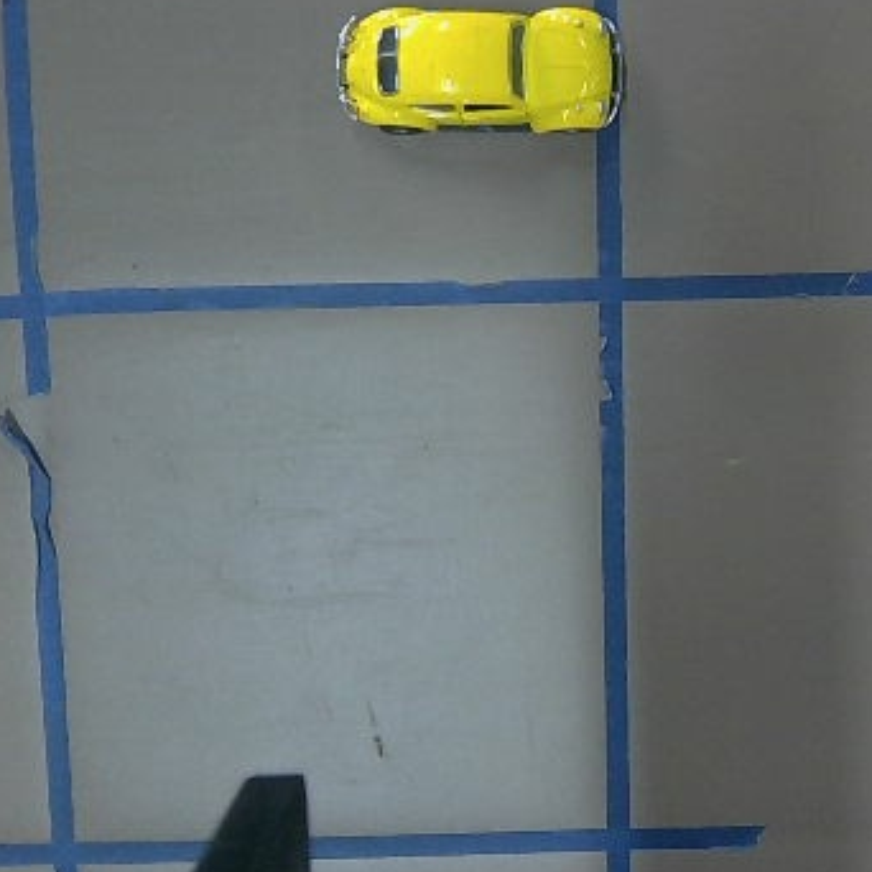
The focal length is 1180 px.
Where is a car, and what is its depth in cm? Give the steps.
Pixel: (480, 70)
Edges: (337, 73), (620, 69)
Apparent span = √((620 - 337)² + (73 - 69)²) = 283 px
Actual span ≈ 11.1 cm
Depth = focal length · actual span / apparent span = 1180 · 11.1 / 283 = 46.3 cm
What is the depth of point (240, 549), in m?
0.504
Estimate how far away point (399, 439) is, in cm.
50.1
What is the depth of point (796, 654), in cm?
51.1
